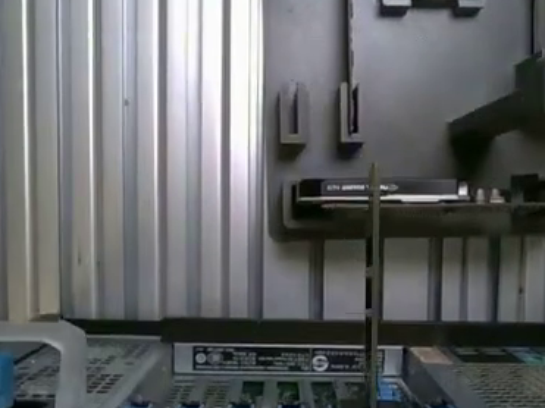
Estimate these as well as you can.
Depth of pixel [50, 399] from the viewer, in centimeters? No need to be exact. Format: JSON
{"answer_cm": 24}
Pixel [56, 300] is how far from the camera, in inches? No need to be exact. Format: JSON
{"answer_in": 15}
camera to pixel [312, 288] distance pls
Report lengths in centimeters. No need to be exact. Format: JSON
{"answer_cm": 37}
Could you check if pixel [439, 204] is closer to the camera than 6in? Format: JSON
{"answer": false}
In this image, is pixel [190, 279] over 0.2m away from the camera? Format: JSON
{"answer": true}
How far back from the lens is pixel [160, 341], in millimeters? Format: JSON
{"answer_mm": 358}
